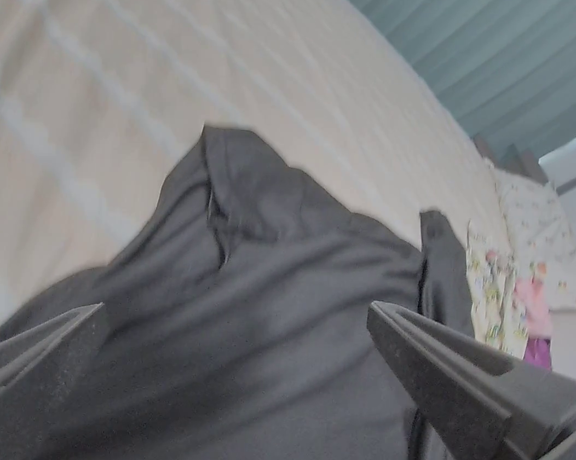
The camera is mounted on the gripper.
Please tell me the depth of point (x=356, y=298) as seen from the camera. Give it in centimetres.
26.7 cm or so.
Does point (x=400, y=7) or point (x=268, y=302) sit farther from the camera?
point (x=400, y=7)
Which of point (x=194, y=404) or point (x=222, y=296) is the shorter distance from the camera?
It's point (x=194, y=404).
I want to know how far point (x=382, y=287) is from the camera. Give it in centimetres.
It's 30.0 cm away.
Guess how far point (x=93, y=280) is from the lens. Give it in centimetres.
13.1 cm, roughly.
how far is point (x=268, y=302) from point (x=93, y=280) in real life
Give it in centimetres.
They're about 11.6 cm apart.
What is the Euclidean distance between point (x=194, y=404) and point (x=222, y=296)? Give it in centimetres.
Roughly 6.7 cm in a straight line.
